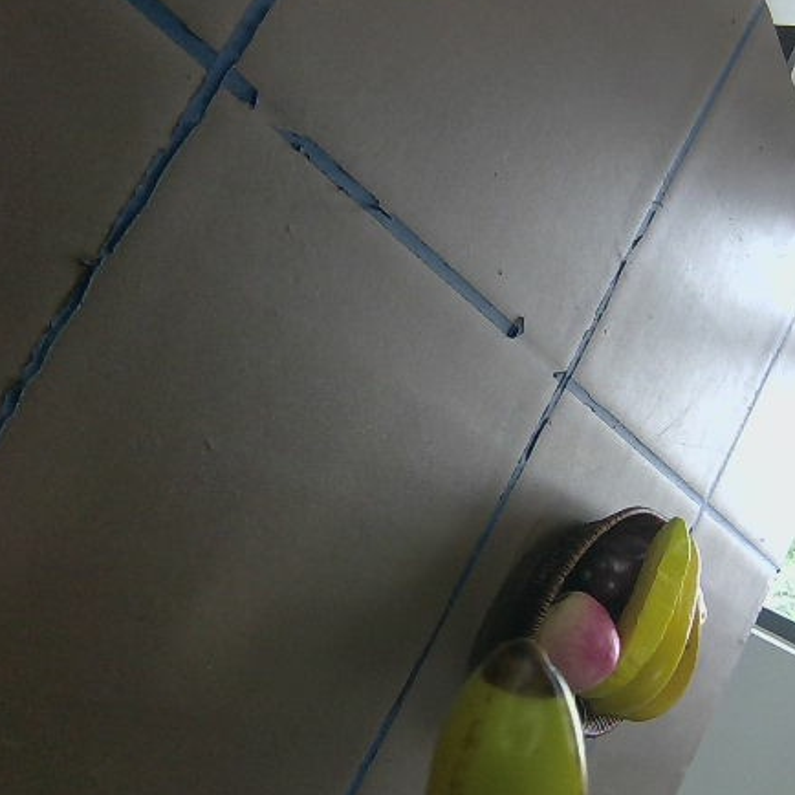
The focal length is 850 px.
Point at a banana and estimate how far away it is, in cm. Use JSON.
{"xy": [653, 603], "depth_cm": 75.3}
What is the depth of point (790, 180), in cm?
93.3
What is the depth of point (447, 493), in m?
0.634
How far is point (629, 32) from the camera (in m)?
0.635
